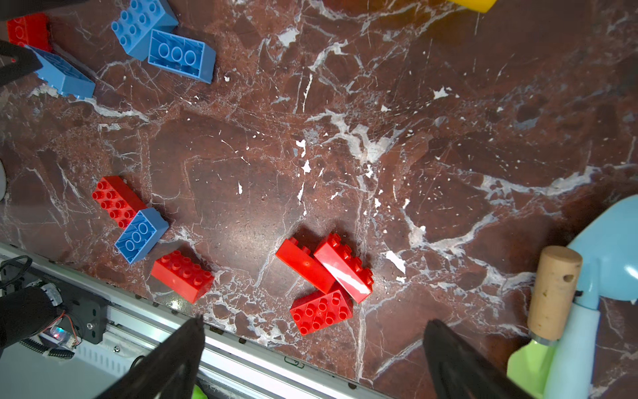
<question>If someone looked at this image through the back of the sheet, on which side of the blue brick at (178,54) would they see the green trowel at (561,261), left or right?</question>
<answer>left</answer>
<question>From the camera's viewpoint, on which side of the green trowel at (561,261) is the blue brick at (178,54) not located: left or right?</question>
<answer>right</answer>
